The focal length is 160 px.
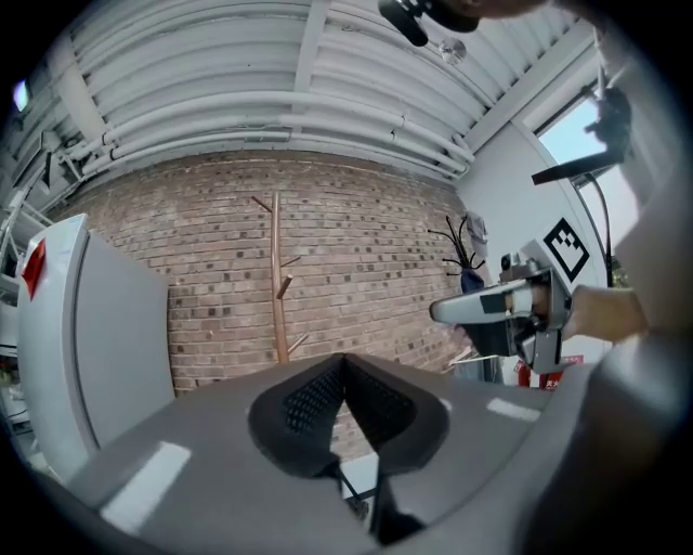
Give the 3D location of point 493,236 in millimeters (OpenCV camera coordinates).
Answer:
(1636, -440, 1408)

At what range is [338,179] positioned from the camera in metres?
1.12

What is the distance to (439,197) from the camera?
4.995ft

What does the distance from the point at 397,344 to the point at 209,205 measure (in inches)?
56.04

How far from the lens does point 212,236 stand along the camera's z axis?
29.28 inches

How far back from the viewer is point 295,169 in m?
1.03

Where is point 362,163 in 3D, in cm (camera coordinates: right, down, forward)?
(15.3, -101.4, 127.8)

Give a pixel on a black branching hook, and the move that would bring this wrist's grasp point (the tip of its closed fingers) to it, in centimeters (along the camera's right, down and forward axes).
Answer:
(462, 254), offset (75.2, -19.8, 80.3)

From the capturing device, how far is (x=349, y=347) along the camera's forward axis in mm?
821

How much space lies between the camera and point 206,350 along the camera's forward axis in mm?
600

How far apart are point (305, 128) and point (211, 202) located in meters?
0.88

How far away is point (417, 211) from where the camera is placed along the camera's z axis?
1.31 metres

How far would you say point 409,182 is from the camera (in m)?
1.42

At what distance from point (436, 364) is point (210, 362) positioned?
1338 mm

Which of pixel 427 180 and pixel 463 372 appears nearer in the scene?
pixel 463 372

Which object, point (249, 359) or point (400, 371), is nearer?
point (400, 371)

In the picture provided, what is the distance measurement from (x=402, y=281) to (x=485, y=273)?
1130 millimetres

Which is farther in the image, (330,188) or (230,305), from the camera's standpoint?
(330,188)
